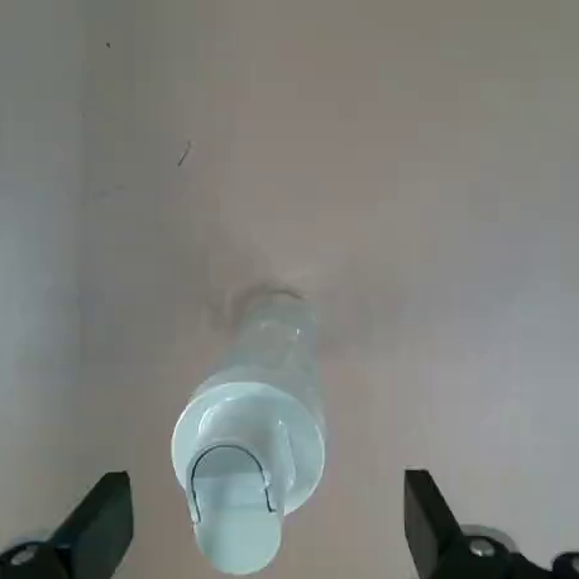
Give the straight-line distance between the whitish flip cap at pixel <238, 475> and the tool tip.
Options: 0.011 meters | 0.053 meters | 0.115 meters | 0.024 meters
0.011 meters
